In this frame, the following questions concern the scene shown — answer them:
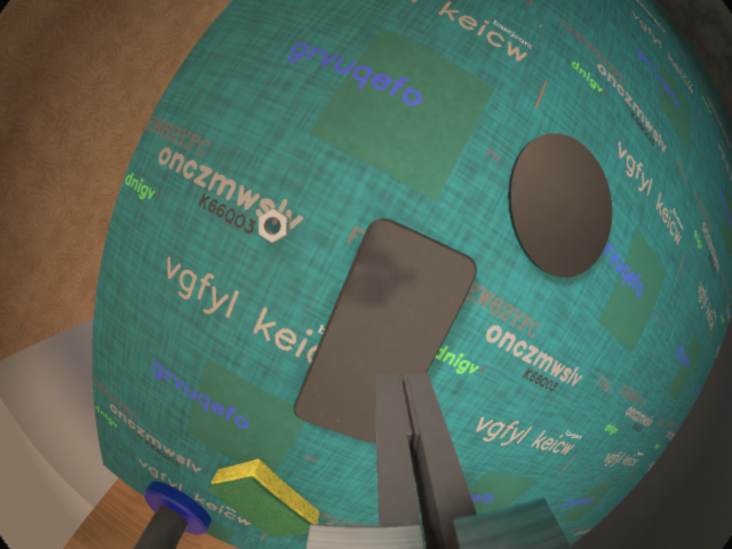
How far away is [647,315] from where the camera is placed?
0.173 m

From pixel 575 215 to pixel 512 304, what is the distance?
79 millimetres

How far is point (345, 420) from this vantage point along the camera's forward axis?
0.169 m

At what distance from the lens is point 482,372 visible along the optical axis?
0.174m

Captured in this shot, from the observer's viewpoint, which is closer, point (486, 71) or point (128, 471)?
point (486, 71)

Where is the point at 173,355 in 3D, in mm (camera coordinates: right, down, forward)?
(-144, 60, 169)

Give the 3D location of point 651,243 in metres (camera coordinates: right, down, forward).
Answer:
(0.264, -0.029, 0.161)

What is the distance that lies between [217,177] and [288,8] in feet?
0.441

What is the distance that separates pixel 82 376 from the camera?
3.323 ft

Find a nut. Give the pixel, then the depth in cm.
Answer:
[265,225], 15.0 cm

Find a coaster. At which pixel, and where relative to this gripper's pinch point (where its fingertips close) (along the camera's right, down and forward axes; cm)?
[559, 205], offset (11.7, -8.7, 6.3)

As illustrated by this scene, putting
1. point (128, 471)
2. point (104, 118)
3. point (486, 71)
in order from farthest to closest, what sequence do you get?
point (104, 118) → point (128, 471) → point (486, 71)

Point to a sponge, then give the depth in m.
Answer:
[263, 499], 0.163 m

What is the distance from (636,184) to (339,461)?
0.342 metres

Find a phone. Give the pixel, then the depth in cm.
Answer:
(383, 324), 15.8 cm

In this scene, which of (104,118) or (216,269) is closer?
(216,269)

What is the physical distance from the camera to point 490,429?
184mm

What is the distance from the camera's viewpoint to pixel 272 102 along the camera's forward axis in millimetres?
142

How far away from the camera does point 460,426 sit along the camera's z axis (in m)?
0.182

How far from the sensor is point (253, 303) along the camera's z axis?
0.163 meters

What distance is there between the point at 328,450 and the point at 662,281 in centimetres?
35.3
